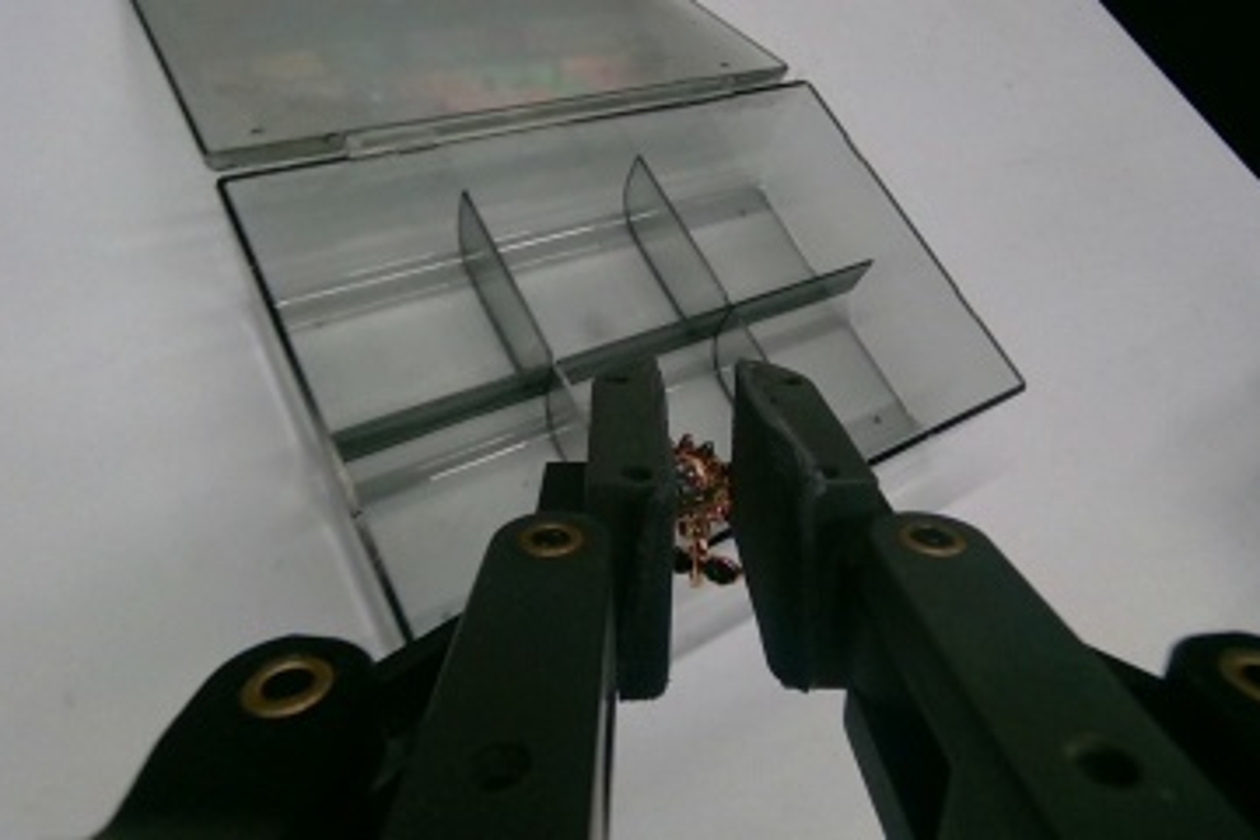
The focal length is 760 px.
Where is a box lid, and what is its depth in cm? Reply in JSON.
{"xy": [313, 78], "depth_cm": 21.5}
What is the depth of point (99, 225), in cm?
20.4
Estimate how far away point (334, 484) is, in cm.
19.3
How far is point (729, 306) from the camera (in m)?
0.22
